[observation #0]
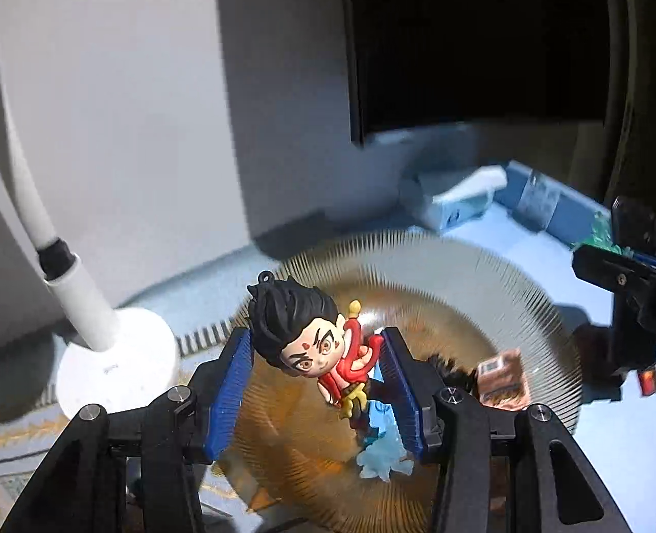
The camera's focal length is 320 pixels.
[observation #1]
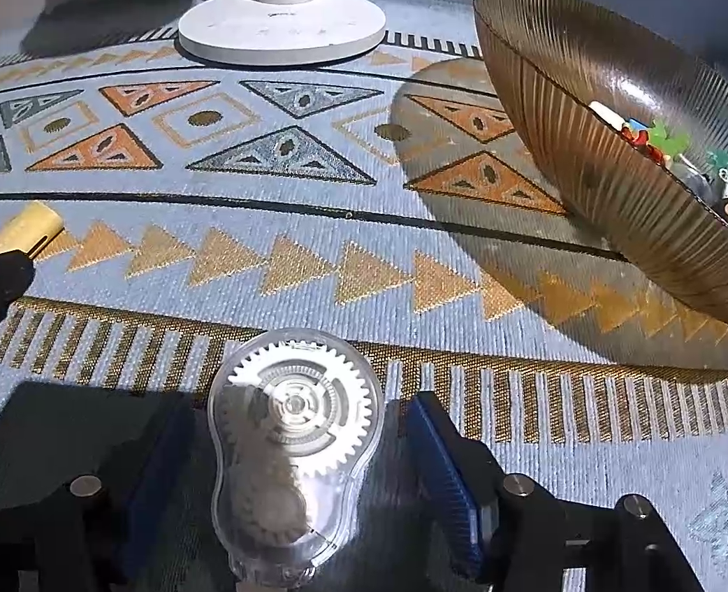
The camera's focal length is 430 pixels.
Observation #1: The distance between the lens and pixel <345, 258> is sixteen centimetres.
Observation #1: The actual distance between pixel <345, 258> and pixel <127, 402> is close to nine centimetres.
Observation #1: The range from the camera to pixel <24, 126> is nineteen centimetres.
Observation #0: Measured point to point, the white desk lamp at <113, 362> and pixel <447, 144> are fifty-six centimetres apart.
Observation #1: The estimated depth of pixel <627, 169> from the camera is eleven centimetres.
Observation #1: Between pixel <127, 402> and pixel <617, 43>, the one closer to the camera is pixel <127, 402>.
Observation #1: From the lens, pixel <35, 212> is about fourteen centimetres away.
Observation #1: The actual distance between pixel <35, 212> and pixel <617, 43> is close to thirty-eight centimetres.
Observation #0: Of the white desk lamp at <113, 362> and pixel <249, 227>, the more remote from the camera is pixel <249, 227>.
